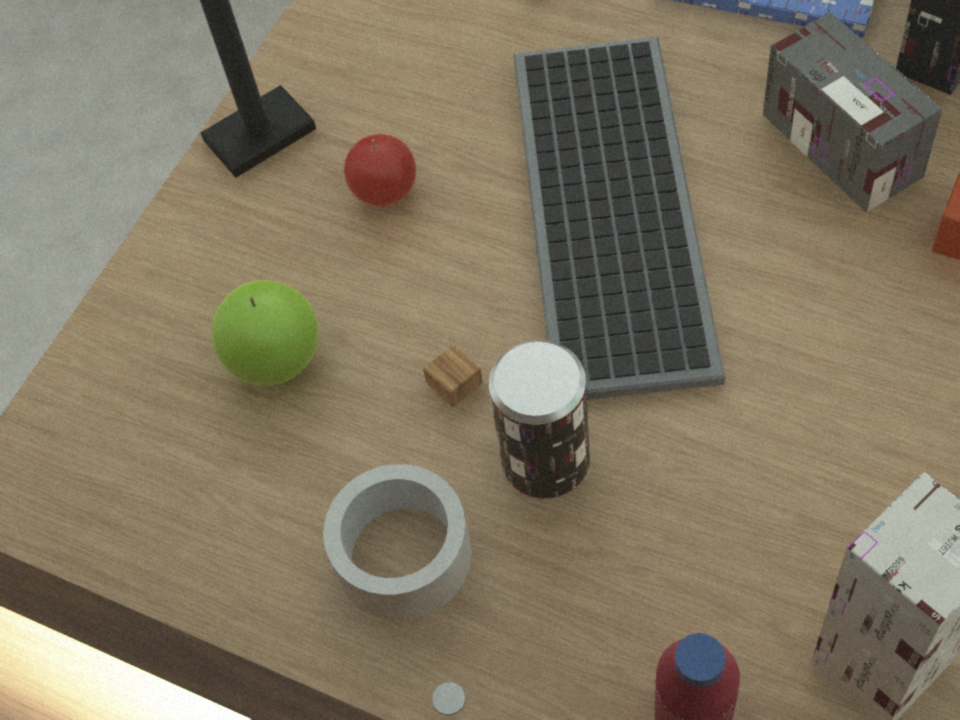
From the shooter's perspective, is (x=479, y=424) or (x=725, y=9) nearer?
(x=479, y=424)

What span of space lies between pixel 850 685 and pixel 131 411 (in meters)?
0.578

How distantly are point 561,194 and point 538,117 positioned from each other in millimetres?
85

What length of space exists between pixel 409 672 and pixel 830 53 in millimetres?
589

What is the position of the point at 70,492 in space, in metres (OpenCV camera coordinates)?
(-0.314, 0.101, 1.080)

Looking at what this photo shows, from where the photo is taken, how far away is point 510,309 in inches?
44.54

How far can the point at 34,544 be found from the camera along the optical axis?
3.474ft

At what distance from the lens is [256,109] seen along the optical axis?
1211 millimetres

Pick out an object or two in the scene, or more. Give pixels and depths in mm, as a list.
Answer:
- coin (448, 698): 965 mm

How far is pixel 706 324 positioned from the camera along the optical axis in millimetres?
1091

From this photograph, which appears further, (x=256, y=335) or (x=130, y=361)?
(x=130, y=361)

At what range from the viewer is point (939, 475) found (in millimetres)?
1021

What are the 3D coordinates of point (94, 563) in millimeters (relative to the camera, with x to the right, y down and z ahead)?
(-286, 151, 1046)

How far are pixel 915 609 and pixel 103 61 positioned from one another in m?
1.991

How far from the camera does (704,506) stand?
3.364 ft

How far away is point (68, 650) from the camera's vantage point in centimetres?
57.8

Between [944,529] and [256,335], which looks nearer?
[944,529]

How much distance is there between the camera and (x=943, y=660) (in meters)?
0.901
